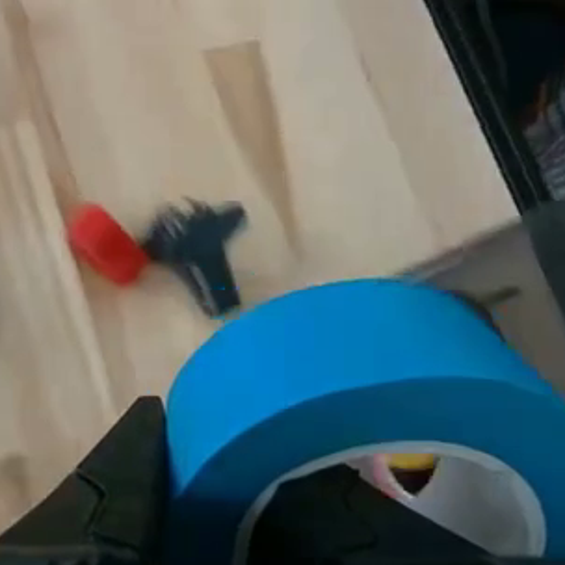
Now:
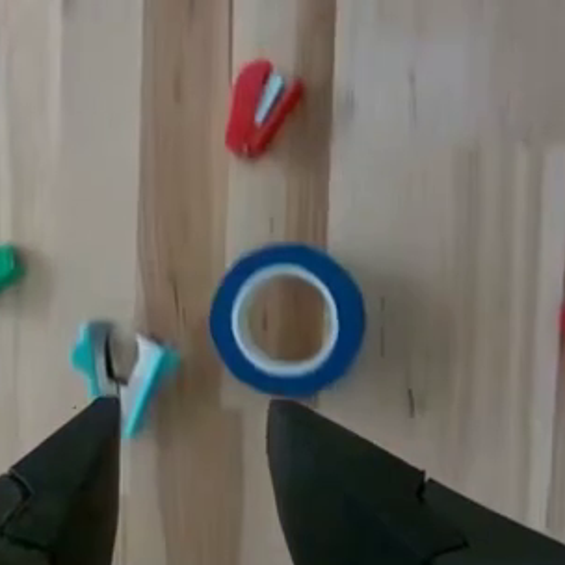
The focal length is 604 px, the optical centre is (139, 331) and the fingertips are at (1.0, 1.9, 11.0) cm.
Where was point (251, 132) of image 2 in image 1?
out of view
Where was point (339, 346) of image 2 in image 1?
out of view
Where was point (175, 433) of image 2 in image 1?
out of view
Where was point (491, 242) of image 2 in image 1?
out of view
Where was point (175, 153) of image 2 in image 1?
out of view
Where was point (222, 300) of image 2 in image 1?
out of view
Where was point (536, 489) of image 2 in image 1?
[98, 384]
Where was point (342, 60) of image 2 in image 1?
out of view
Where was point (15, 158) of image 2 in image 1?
out of view
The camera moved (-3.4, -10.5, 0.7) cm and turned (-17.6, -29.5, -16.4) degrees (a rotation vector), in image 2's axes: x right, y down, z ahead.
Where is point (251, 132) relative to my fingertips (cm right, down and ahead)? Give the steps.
In image 1: out of view, so can't triangulate
Depth by eye ≈ 25.3 cm
Right of the camera = (x − centre x) × depth ÷ focal length = (251 − 139) × 25.3 ÷ 604 = 4.7 cm
Down from the camera = (y − centre y) × depth ÷ focal length = (132 − 331) × 25.3 ÷ 604 = -8.3 cm
Offset = (right, down, depth) − fingertips = (4.7, -8.3, 25.3) − (1.0, 1.9, 11.0) = (3.7, -10.2, 14.3) cm
Between the fingers? no
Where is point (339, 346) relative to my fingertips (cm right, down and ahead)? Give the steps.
In image 1: out of view, so can't triangulate
Depth by eye ≈ 23.6 cm
Right of the camera = (x − centre x) × depth ÷ focal length = (339 − 139) × 23.6 ÷ 604 = 7.8 cm
Down from the camera = (y − centre y) × depth ÷ focal length = (346 − 331) × 23.6 ÷ 604 = 0.6 cm
Offset = (right, down, depth) − fingertips = (7.8, 0.6, 23.6) − (1.0, 1.9, 11.0) = (6.8, -1.3, 12.6) cm
Between the fingers? no
